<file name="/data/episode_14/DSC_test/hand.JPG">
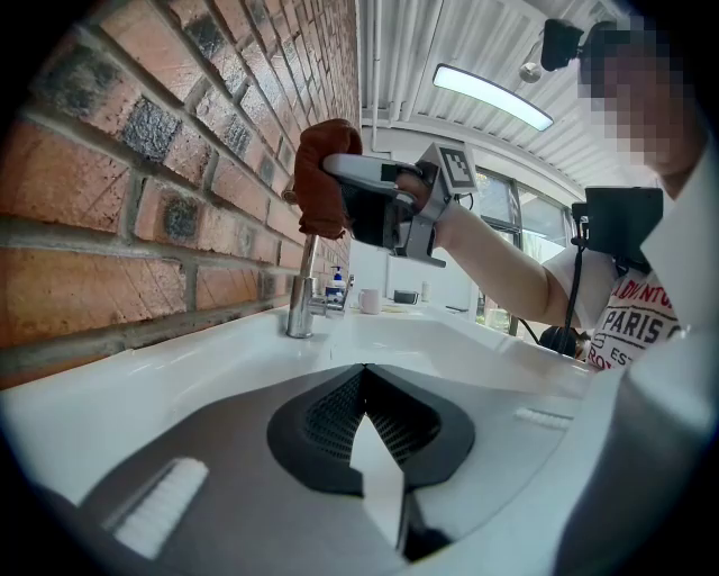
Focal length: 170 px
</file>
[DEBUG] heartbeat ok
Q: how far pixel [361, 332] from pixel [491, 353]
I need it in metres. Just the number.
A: 0.377
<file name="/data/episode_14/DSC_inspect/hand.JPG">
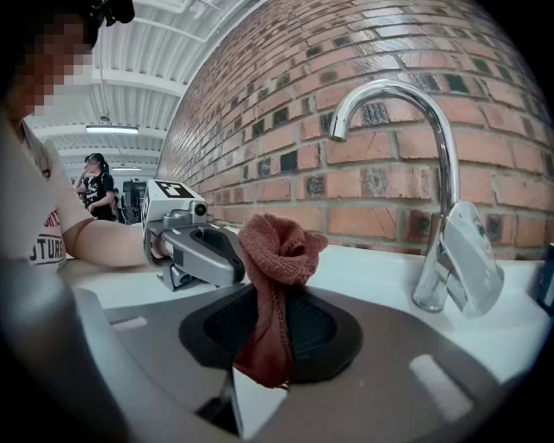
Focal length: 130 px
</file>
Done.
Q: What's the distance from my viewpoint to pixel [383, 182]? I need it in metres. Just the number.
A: 0.164
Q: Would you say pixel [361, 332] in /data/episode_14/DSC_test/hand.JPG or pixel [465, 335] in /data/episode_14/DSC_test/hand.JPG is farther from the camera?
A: pixel [361, 332] in /data/episode_14/DSC_test/hand.JPG
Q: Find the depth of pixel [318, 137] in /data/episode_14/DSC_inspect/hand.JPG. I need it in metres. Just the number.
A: 0.223
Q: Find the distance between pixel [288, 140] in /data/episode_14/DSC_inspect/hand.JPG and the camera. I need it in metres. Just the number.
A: 0.265
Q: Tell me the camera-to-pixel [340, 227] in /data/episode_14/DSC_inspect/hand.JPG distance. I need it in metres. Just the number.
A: 0.215
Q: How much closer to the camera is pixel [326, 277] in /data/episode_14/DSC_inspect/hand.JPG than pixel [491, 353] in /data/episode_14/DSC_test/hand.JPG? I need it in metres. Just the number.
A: 0.110
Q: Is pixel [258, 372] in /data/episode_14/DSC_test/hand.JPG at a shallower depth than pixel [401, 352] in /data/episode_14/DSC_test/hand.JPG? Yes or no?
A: yes
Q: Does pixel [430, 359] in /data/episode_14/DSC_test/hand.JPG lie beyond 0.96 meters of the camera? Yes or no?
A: no
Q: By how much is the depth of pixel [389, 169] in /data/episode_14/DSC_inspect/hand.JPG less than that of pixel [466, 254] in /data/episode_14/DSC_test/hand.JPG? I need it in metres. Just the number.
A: 0.044
